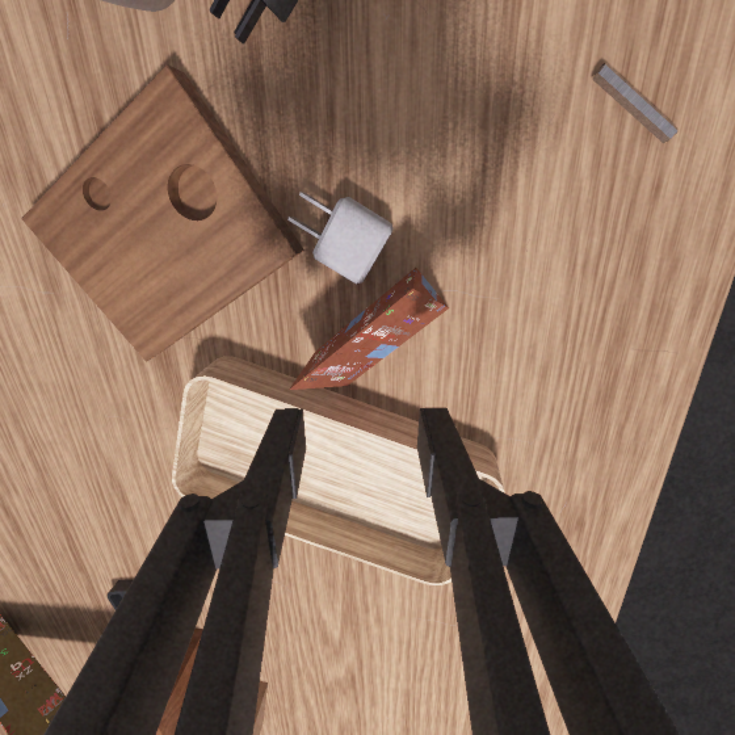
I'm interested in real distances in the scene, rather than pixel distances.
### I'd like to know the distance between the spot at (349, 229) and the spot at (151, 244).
10.4 cm

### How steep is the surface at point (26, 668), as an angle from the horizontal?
90 degrees

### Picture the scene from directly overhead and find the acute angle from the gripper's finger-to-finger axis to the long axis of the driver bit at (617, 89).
35 degrees

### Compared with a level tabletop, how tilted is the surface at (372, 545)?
90 degrees

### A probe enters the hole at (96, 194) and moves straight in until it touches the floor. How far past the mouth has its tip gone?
0.4 cm

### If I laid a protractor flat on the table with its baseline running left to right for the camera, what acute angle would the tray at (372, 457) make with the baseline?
18 degrees

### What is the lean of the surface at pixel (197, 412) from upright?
1 degree

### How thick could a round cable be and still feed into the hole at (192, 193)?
2.5 cm

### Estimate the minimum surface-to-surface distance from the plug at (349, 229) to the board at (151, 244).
0.6 cm

